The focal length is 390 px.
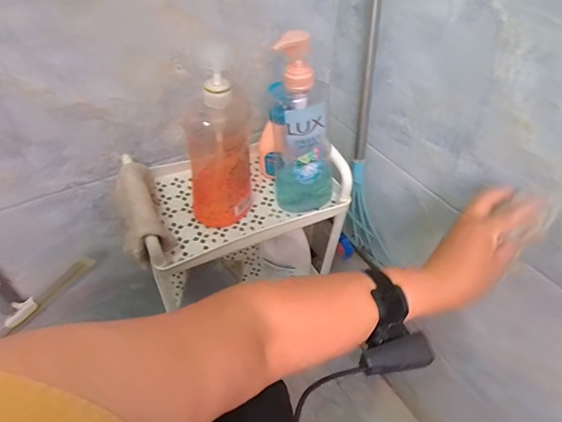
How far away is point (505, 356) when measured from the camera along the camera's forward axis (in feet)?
2.008

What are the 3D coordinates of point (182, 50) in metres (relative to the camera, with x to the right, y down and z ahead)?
(-0.146, -0.237, 0.568)

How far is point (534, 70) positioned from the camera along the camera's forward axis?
0.439 meters

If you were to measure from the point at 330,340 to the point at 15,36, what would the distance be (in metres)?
0.532

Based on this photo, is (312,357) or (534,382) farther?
(534,382)

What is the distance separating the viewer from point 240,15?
0.594 meters

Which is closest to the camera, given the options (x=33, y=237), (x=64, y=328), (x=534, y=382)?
(x=64, y=328)

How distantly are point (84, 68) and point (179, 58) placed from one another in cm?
13.4

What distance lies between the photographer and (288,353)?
370mm

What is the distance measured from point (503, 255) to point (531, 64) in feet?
0.705

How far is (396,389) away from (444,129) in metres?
0.634

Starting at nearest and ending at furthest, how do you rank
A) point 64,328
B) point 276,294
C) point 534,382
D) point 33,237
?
point 64,328, point 276,294, point 534,382, point 33,237

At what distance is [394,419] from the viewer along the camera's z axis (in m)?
0.883

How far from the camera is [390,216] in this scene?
75.4cm

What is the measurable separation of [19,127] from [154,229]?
10.02 inches

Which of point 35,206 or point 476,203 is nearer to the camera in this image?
point 476,203

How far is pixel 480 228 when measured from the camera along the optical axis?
1.461ft

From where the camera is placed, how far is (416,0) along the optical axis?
0.533 meters

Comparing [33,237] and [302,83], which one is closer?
[302,83]

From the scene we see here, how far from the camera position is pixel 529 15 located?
423mm

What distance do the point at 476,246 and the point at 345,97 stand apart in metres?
0.406

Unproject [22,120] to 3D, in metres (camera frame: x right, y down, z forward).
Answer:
(-0.358, -0.124, 0.523)

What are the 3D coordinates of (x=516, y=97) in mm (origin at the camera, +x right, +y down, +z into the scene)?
(275, -132, 465)
